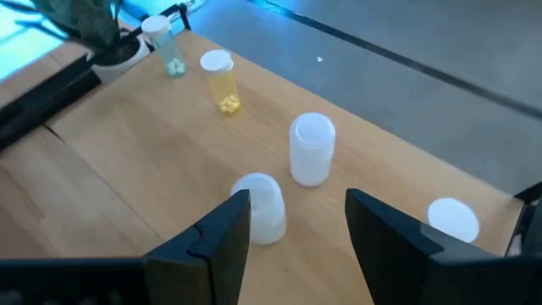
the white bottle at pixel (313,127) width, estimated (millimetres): 32
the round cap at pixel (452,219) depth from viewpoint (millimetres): 153
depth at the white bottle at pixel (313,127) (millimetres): 191
